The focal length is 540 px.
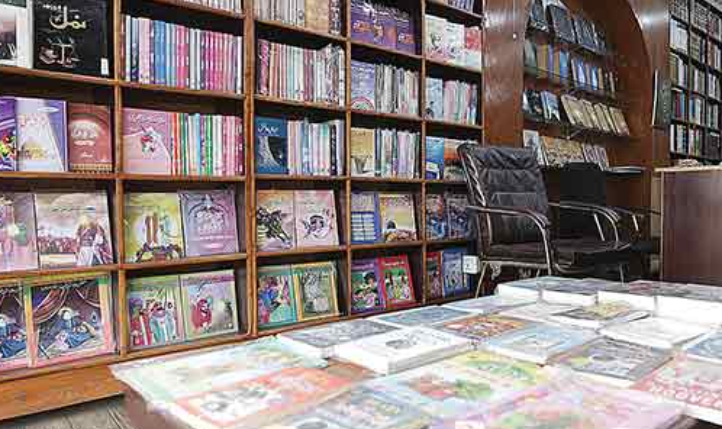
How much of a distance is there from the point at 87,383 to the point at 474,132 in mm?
2368

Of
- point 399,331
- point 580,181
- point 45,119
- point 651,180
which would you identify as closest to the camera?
point 399,331

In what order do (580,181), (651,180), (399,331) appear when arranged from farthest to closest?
(651,180), (580,181), (399,331)

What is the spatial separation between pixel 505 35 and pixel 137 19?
7.03 feet

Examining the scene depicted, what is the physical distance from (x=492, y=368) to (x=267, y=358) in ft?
1.36

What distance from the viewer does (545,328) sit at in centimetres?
117

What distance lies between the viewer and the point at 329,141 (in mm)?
2625

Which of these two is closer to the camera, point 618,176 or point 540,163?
point 540,163

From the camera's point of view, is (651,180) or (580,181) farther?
(651,180)

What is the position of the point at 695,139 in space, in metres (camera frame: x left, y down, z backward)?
(-3.33, -0.74, -5.05)

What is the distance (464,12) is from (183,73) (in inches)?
66.7

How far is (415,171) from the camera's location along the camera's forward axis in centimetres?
294

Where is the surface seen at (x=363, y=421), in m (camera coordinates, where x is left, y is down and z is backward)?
(-0.01, 0.27, -0.72)

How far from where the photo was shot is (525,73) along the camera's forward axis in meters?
3.65

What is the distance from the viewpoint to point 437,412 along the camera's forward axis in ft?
2.45

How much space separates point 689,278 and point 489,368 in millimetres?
2344

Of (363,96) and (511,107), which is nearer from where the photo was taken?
(363,96)

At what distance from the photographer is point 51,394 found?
1.90 m

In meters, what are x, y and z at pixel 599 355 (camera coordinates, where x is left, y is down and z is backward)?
(-0.45, 0.27, -0.97)

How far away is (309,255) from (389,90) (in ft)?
3.08

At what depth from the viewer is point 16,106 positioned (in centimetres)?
195

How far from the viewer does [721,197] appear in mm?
2604

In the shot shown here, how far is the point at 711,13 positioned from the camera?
5.23 m
